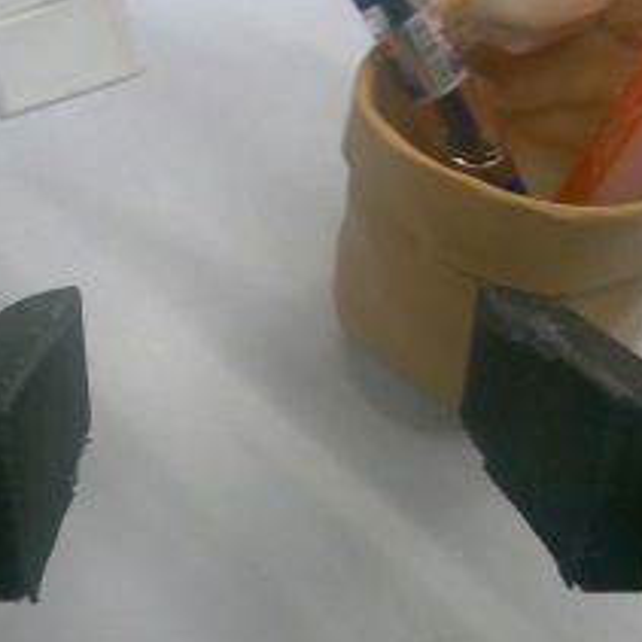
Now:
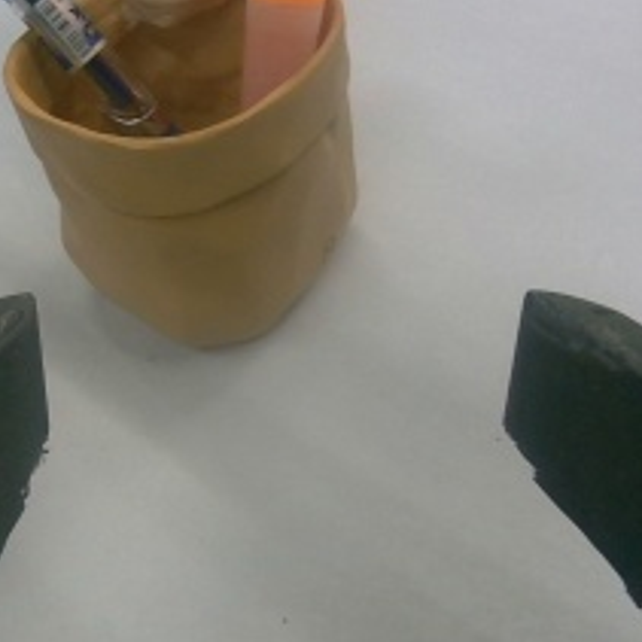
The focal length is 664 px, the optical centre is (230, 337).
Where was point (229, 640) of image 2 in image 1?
out of view
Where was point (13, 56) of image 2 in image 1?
[364, 80]
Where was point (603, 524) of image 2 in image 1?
on the gripper
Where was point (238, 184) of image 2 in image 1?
out of view
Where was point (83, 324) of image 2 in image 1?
[333, 375]
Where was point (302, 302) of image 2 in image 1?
hidden
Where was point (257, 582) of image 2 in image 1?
out of view
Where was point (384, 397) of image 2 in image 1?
out of view
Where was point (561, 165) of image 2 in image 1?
out of view
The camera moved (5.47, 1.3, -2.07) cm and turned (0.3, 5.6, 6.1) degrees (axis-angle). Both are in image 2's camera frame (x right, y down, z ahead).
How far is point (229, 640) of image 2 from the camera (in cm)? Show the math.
In image 1: out of view, so can't triangulate
Depth: about 14.6 cm
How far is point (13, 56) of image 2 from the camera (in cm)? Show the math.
In image 1: (364, 80)
Lens distortion: small
Corrected for the turn = (364, 80) rotated by (-0.3, -5.6, -6.1) degrees = (270, 78)
Parallax in x = 270 - 13 = 257 px
Pixels from centre = 270 - 230 = 40 px
Depth = (focal length * move right - pixels from centre * move ahead) / parallax = (664 * 5.47 - 40 * (-2.07)) / 257 = (3632.08 - (-82.8)) / 257 = 3714.88 / 257 = 14.5 cm
